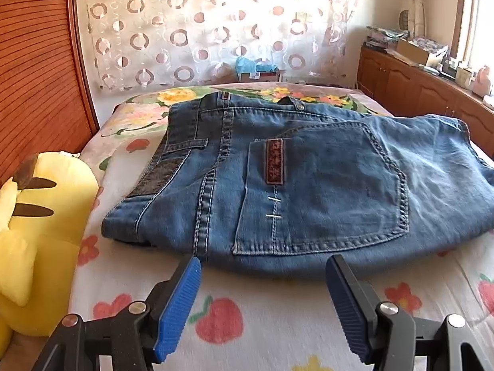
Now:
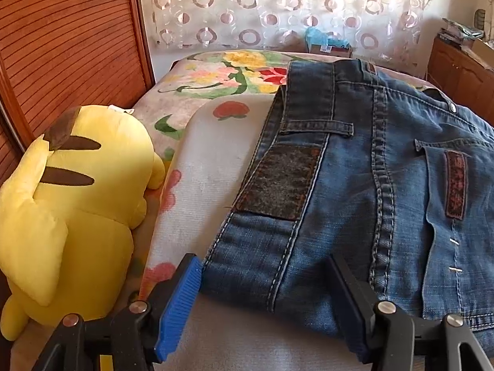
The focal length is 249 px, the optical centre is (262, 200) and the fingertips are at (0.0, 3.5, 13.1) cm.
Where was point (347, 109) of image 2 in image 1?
[205, 129]
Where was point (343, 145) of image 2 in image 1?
[199, 154]
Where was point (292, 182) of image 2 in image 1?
[161, 178]
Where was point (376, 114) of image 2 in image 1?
[224, 128]
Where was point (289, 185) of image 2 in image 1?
[158, 180]
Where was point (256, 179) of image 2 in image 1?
[142, 182]
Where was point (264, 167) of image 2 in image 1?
[149, 175]
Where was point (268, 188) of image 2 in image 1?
[147, 184]
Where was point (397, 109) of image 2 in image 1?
[240, 121]
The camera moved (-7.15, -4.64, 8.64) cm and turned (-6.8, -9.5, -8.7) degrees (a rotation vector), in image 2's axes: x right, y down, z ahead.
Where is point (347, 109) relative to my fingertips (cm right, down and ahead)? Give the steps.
Match in image 1: (205, 129)
Lens distortion: too large to triangulate
Estimated depth ≈ 17.7 cm
Right of the camera ≈ 6.6 cm
Down from the camera ≈ -7.1 cm
Offset = (right, down, depth) - fingertips = (6.6, -7.1, 17.7) - (0.0, 3.5, 13.1) = (6.6, -10.6, 4.6) cm
Is that point where the fingertips would close? no
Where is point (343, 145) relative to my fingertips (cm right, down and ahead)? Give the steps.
Match in image 1: (199, 154)
Lens distortion: too large to triangulate
Estimated depth ≈ 16.5 cm
Right of the camera ≈ 5.7 cm
Down from the camera ≈ -3.8 cm
Offset = (right, down, depth) - fingertips = (5.7, -3.8, 16.5) - (0.0, 3.5, 13.1) = (5.7, -7.3, 3.4) cm
Is that point where the fingertips would close? no
